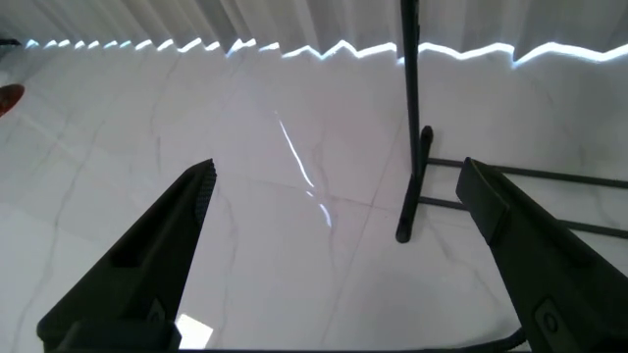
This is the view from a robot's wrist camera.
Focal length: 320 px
I'm wondering how far the surface at (324, 316) is from the surface at (439, 38). (in inches) Tell me briefly. Roughly 41.9in in a straight line.
I'm wondering how far the surface at (458, 153) is from the surface at (203, 336). (in inches) Tell me briefly. Roughly 35.6in in a straight line.
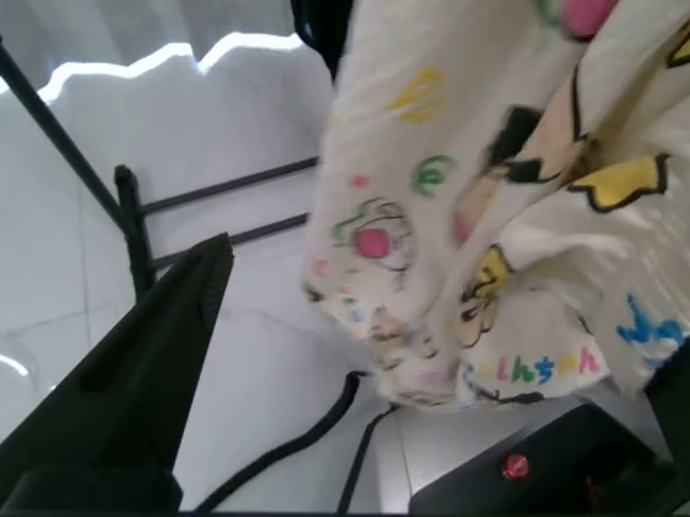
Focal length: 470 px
I'm wondering how far the surface at (227, 32) is from the surface at (36, 59). (in inches) Tell me briefly. Roughly 18.0in in a straight line.
I'm wondering how far the surface at (141, 137) is from the surface at (197, 36). (in inches) Tell me briefly. Roughly 13.1in in a straight line.
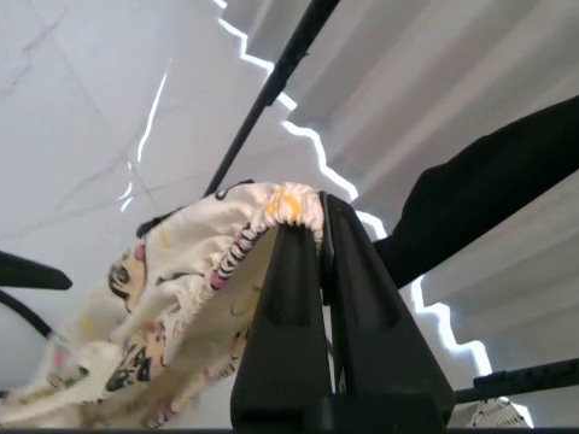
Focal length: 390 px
I'm wondering how far the surface at (95, 58) is from the surface at (461, 112). (in inches) Tell me briefly. Roughly 44.0in in a straight line.
I'm wondering how far the surface at (404, 117) is from the surface at (188, 150). (in inches) Tell me briefly. Roughly 27.3in in a straight line.
